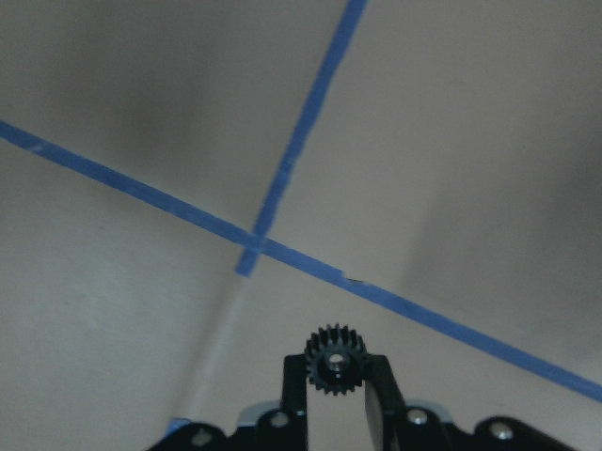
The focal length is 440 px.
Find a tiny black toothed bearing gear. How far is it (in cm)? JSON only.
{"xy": [335, 351], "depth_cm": 14.7}
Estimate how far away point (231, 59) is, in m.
0.247
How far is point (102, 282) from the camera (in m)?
0.267
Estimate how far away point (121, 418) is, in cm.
27.8
